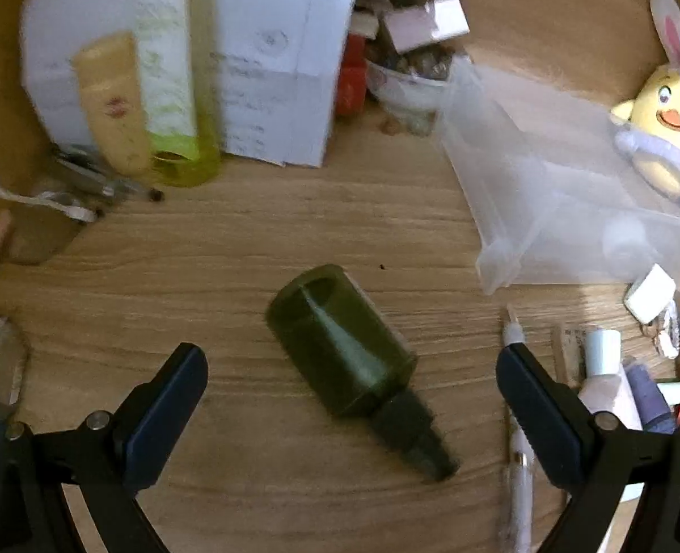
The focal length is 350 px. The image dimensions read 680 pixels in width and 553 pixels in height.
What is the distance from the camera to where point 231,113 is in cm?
20.5

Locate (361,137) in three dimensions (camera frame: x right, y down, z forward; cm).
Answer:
(1.7, -11.4, 26.9)

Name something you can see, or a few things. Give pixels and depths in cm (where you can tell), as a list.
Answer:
- clear plastic bin [568,199]
- bowl [409,91]: 25.2 cm
- tall green spray bottle [171,68]: 14.8 cm
- dark green spray bottle [353,343]: 11.7 cm
- pink tube [605,380]: 12.9 cm
- white pen [517,454]: 13.2 cm

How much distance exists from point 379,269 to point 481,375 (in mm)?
78

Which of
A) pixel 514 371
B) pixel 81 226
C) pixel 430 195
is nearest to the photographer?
pixel 514 371

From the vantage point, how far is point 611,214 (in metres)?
0.135

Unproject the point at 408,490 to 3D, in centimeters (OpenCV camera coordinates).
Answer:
(2.7, 8.9, 12.3)

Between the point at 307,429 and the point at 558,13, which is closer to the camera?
the point at 307,429

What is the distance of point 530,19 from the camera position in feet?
0.874

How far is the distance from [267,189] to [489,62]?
0.990 feet

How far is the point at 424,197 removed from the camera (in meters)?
0.233

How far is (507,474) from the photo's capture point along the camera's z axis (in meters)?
0.127

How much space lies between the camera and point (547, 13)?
0.257 m

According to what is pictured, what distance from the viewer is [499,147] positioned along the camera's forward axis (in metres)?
0.173

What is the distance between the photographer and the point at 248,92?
0.191 meters

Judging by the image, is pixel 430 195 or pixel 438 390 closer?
pixel 438 390

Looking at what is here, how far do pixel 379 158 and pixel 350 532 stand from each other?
24.0 cm

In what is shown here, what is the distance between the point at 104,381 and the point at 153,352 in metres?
0.030
